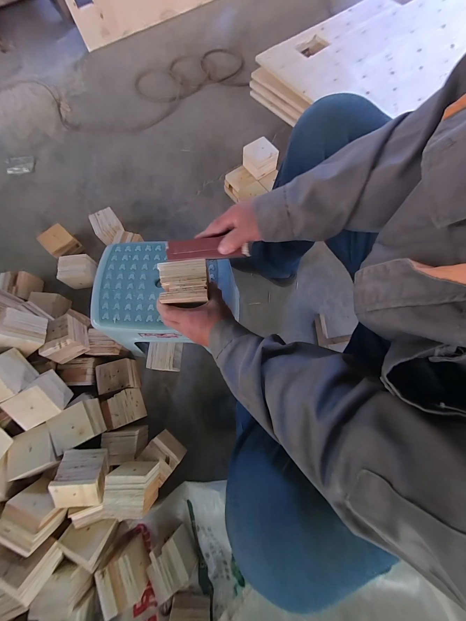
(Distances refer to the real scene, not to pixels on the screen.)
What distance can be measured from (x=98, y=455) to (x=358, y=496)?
24.35 inches

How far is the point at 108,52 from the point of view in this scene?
1265 mm

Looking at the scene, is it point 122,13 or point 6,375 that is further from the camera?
point 122,13

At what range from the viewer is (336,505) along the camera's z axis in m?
0.212

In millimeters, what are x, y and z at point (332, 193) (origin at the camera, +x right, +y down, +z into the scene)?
(137, -162, 326)

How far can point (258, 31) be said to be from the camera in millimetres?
1381

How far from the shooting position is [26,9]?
1.299 meters

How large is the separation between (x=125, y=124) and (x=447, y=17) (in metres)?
1.467

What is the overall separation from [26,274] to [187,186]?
2.266ft

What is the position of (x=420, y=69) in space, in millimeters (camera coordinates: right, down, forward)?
(720, -926, 905)

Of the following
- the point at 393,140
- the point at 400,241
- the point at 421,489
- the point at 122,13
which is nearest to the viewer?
the point at 421,489

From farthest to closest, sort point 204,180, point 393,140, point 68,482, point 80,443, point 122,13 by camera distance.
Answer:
1. point 122,13
2. point 204,180
3. point 80,443
4. point 68,482
5. point 393,140

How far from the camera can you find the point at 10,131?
1120mm

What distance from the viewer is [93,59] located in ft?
4.077

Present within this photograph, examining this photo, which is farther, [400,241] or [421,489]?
[400,241]

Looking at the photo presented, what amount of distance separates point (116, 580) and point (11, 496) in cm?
33.6

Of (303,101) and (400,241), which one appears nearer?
(400,241)

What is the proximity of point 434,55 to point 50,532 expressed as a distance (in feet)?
6.528

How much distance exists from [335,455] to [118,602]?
2.519ft

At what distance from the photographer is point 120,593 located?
58.0 centimetres

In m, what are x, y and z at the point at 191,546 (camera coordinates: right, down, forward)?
(-0.115, 0.650, 0.649)

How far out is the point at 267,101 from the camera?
1.000 metres

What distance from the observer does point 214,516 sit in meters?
0.615
